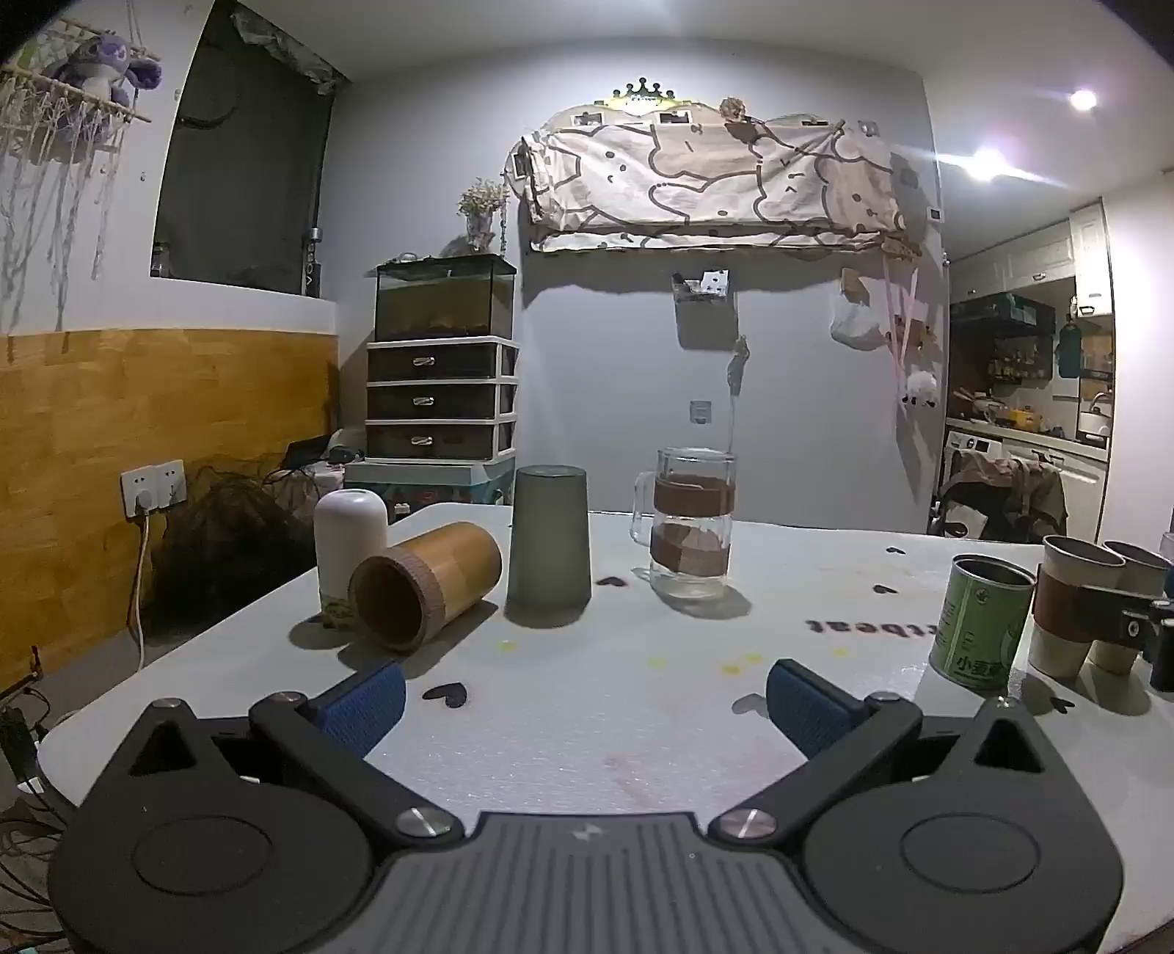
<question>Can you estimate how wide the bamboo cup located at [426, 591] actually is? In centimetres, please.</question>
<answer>Approximately 7 centimetres.</answer>
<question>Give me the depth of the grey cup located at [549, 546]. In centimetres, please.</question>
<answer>Approximately 45 centimetres.</answer>
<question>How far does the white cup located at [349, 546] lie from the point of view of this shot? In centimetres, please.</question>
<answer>Approximately 38 centimetres.</answer>
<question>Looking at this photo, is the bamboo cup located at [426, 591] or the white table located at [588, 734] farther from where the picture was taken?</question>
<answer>The bamboo cup.</answer>
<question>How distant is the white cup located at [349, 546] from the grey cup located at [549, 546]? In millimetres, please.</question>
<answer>Approximately 160 millimetres.</answer>
